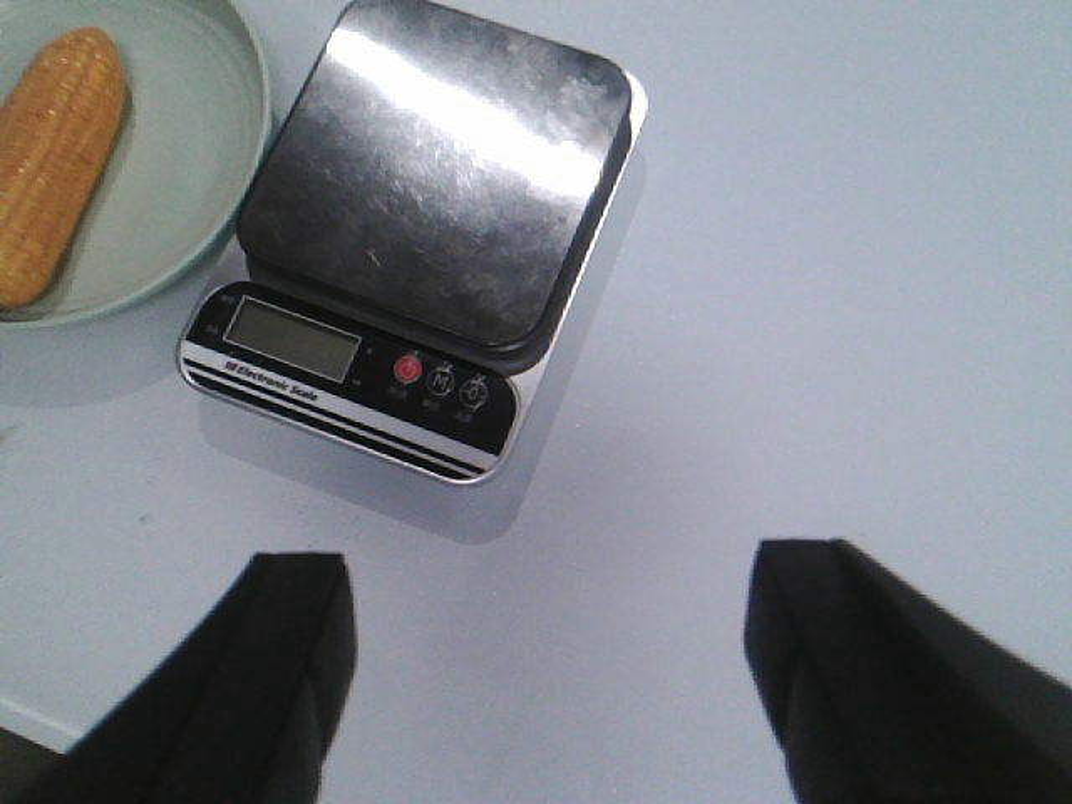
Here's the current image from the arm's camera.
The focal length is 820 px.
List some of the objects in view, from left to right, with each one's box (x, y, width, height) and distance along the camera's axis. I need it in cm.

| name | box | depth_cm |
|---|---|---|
| pale green plate | [0, 0, 271, 328] | 39.2 |
| black electronic scale | [179, 0, 468, 482] | 34.2 |

